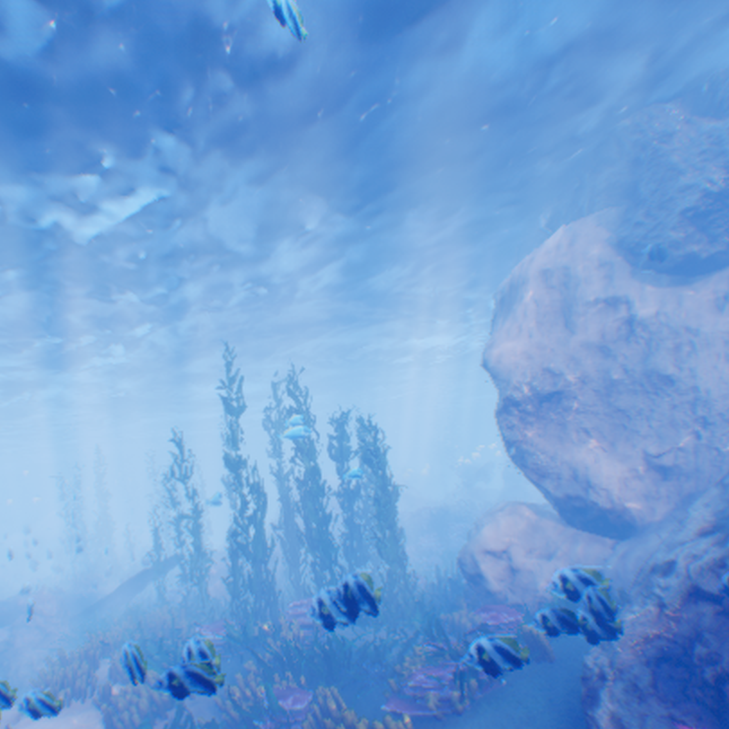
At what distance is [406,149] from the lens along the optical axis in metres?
15.7

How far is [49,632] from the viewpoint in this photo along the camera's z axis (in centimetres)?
1947

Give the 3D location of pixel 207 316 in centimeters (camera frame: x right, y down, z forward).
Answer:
(-728, -210, 2579)

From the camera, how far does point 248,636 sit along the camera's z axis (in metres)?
12.5

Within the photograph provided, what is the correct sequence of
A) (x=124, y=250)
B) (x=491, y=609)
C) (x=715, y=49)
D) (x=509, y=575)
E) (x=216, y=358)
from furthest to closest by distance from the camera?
(x=216, y=358) → (x=124, y=250) → (x=715, y=49) → (x=509, y=575) → (x=491, y=609)

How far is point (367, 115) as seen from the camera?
1391 cm

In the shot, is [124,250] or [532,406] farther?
[124,250]

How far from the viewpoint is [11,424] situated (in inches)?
1690

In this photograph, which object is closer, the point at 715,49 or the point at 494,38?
the point at 494,38

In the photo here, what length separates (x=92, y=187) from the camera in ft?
46.8

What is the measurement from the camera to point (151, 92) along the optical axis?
1159cm

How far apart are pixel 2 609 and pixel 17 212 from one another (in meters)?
15.6

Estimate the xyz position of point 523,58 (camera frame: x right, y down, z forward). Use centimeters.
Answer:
(321, -635, 1320)

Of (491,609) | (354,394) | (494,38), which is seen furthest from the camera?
(354,394)

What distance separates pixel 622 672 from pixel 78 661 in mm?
11725

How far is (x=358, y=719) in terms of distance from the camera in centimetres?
829

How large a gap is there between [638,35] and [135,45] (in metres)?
10.2

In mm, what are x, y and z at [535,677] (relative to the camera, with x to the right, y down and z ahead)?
(2746, 5137, 9341)

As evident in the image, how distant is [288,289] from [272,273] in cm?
217

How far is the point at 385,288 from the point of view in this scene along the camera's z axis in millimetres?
26487

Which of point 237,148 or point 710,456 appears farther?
point 237,148

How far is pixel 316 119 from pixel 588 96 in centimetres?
659

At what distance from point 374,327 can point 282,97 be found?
20.9 m
